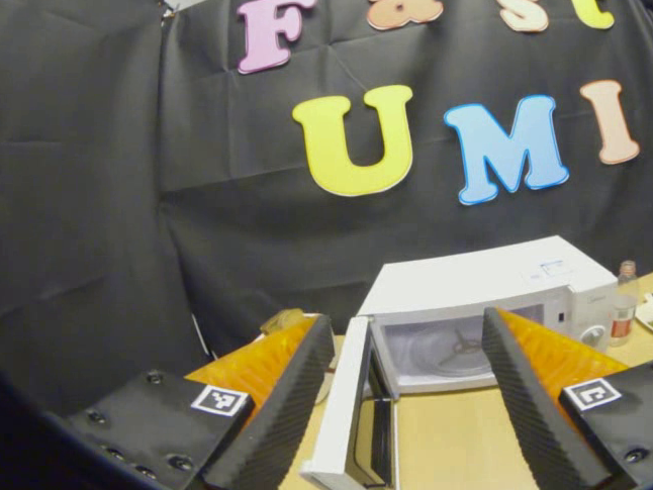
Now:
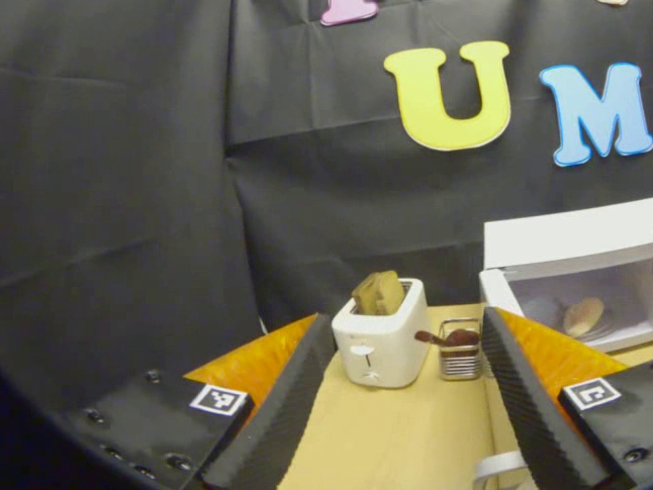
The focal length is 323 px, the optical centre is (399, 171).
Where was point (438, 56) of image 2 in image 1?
[343, 103]
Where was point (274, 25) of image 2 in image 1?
[198, 73]
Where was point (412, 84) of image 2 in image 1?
[319, 133]
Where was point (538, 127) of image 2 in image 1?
[444, 168]
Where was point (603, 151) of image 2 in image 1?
[512, 187]
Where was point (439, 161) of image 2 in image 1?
[348, 204]
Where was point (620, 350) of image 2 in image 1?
hidden
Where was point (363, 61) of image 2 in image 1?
[276, 109]
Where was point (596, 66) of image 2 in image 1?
[507, 100]
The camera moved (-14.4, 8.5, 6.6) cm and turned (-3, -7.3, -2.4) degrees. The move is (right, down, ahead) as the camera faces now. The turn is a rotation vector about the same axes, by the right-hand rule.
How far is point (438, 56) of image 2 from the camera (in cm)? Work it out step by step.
Same point in image 1: (343, 103)
Lens distortion: too large to triangulate
Depth by eye: about 83.6 cm
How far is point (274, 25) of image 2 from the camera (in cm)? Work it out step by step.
Same point in image 1: (198, 73)
Lens distortion: too large to triangulate
Depth by eye: about 91.0 cm
